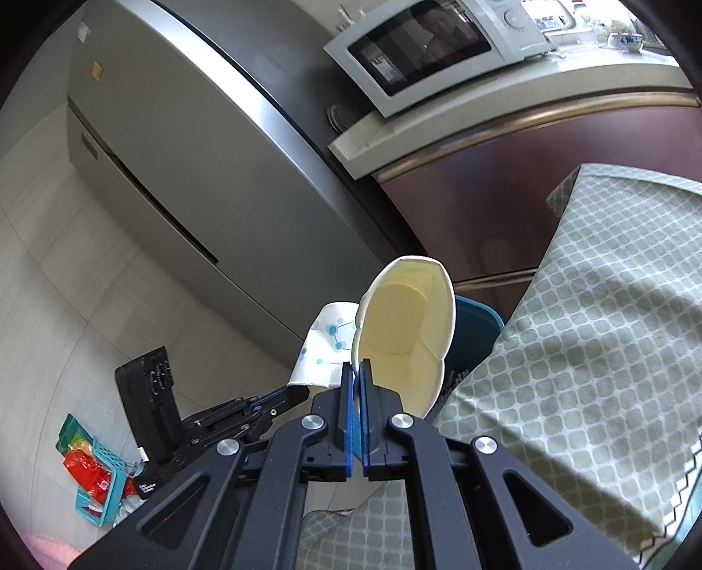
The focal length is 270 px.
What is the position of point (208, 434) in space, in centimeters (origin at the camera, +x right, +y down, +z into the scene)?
(-11.4, 10.3, 17.2)

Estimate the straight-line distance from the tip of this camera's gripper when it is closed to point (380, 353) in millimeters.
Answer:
26

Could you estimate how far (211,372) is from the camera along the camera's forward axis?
1092 mm

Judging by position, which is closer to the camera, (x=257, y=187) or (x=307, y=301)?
(x=257, y=187)

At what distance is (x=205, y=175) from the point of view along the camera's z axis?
464 millimetres

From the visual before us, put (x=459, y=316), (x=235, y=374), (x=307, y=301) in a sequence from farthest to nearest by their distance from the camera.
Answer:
(x=235, y=374) → (x=307, y=301) → (x=459, y=316)

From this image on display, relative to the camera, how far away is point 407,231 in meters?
0.594

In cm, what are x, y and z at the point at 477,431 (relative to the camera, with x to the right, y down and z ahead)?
(7.0, 7.1, 12.7)

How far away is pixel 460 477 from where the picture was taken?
6.4 cm

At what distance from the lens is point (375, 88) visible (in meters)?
0.471

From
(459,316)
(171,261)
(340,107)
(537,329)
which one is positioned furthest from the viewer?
(171,261)

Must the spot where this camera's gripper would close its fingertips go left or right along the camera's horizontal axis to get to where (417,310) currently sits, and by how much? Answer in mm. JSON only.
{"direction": "right", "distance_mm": 34}

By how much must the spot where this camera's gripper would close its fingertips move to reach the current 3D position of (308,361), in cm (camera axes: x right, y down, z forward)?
(-3.9, 1.3, 9.9)

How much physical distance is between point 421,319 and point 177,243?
2.948 feet

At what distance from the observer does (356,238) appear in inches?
19.35

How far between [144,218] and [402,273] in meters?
0.987

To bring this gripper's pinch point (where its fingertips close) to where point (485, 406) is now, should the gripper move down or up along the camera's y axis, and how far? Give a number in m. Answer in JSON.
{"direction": "down", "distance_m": 0.023}

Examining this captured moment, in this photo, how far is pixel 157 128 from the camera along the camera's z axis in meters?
0.376

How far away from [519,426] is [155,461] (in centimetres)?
23.9

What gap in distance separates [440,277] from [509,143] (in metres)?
0.354

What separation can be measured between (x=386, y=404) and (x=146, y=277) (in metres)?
1.258

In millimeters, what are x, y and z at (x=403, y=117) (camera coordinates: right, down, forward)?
(107, -393, 462)

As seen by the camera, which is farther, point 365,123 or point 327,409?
point 365,123

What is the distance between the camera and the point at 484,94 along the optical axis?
0.269m

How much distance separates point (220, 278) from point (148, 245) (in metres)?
0.430

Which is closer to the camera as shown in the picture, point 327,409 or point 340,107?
point 327,409

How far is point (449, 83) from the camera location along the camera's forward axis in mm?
399
